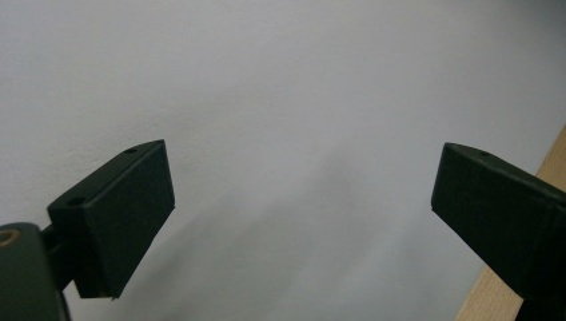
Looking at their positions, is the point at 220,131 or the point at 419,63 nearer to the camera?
the point at 220,131

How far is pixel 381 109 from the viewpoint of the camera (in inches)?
6.96

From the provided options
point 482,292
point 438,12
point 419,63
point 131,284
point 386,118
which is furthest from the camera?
point 438,12

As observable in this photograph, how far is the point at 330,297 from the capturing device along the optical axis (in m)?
0.119

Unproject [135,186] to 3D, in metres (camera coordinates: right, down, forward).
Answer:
(-0.038, 0.007, 0.075)

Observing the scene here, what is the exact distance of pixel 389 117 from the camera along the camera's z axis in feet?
0.574

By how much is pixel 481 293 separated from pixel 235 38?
0.631 ft

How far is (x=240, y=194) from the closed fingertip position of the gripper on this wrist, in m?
0.040

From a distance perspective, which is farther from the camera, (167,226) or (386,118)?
(386,118)

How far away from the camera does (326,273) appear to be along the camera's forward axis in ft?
0.406

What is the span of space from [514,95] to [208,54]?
0.698ft

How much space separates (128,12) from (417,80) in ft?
0.632

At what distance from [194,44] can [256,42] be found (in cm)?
3.9

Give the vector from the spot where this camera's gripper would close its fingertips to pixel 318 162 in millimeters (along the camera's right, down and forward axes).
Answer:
(8, -1, 39)

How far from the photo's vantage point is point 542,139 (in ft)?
0.615

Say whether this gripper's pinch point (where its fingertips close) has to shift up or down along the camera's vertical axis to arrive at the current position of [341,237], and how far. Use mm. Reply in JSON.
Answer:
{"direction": "down", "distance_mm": 33}

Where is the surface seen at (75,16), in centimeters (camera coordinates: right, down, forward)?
(-12.4, -8.6, 17.2)

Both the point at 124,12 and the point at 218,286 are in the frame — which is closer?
the point at 218,286

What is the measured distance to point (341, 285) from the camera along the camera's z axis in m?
0.122

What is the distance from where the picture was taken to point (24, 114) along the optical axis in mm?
136

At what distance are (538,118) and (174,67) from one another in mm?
241

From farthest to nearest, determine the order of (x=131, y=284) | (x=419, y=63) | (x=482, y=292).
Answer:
(x=419, y=63)
(x=482, y=292)
(x=131, y=284)

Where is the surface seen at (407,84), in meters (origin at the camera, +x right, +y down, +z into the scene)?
(0.083, -0.050, 0.192)

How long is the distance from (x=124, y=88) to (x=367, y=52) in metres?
0.156

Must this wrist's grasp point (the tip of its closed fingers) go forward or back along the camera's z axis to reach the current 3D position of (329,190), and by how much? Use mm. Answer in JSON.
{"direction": "forward", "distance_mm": 32}

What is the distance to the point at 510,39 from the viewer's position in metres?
0.240

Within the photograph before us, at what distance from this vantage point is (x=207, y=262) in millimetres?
118
